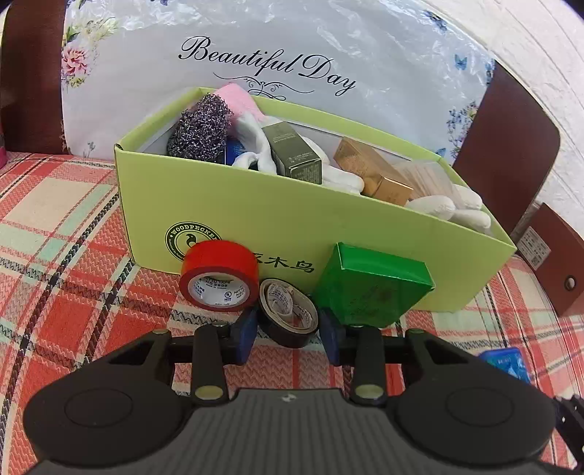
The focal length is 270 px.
farther from lens, the spot at <234, 216> or the spot at <518, 262>: the spot at <518, 262>
3D distance between the spot at <426, 181> and the spot at <456, 128>: 11.6 centimetres
black tape roll position in the image: <288, 312>
